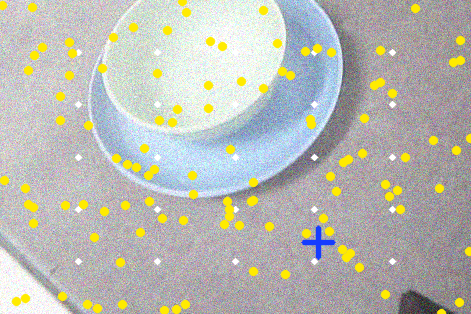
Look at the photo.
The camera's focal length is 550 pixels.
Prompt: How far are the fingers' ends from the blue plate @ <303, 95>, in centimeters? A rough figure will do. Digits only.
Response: 31

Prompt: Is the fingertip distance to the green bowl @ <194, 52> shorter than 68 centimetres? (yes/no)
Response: yes

